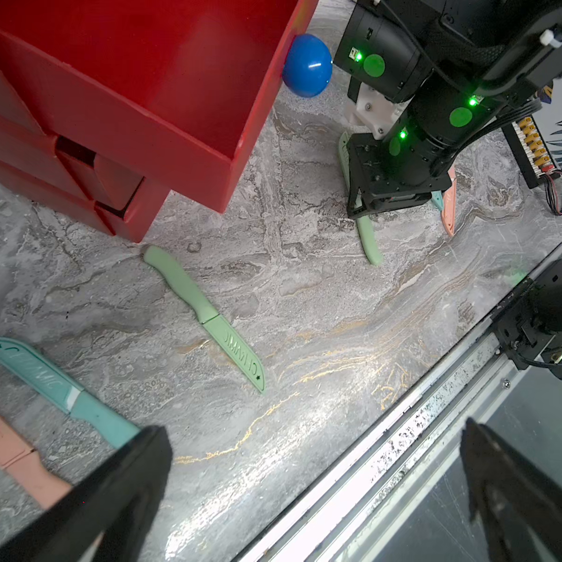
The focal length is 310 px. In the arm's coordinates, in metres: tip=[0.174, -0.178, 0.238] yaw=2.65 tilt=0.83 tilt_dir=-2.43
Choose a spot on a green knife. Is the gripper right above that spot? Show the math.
Green knife: pixel (157, 258)
Spot straight below the gripper: (231, 391)
Gap right in the picture ~ -0.078 m
Gap up in the picture ~ 0.114 m
Picture right, in the arm's axes = (cos(yaw), sin(yaw)) = (cos(2.65), sin(2.65)) = (-0.882, 0.472)
Picture up, in the arm's axes = (-sin(yaw), cos(yaw)) = (-0.472, -0.882)
Move = gap right * picture right + gap up * picture up = -0.078 * (-0.882, 0.472) + 0.114 * (-0.472, -0.882) = (0.015, -0.137) m
Goal = tip + move = (0.174, -0.178) + (0.015, -0.137) = (0.189, -0.315) m
Distance to move = sqrt(0.015**2 + (-0.137)**2) = 0.138 m
Lined up (within 0.02 m)? 0.138 >= 0.02, so no
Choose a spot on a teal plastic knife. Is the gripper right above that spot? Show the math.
Teal plastic knife: pixel (13, 354)
Spot straight below the gripper: (231, 391)
Gap right in the picture ~ -0.170 m
Gap up in the picture ~ 0.030 m
Picture right, in the arm's axes = (cos(yaw), sin(yaw)) = (cos(2.65), sin(2.65)) = (-0.882, 0.472)
Picture up, in the arm's axes = (-sin(yaw), cos(yaw)) = (-0.472, -0.882)
Move = gap right * picture right + gap up * picture up = -0.170 * (-0.882, 0.472) + 0.030 * (-0.472, -0.882) = (0.136, -0.107) m
Goal = tip + move = (0.174, -0.178) + (0.136, -0.107) = (0.310, -0.285) m
Distance to move = sqrt(0.136**2 + (-0.107)**2) = 0.173 m
Lined up (within 0.02 m)? 0.173 >= 0.02, so no
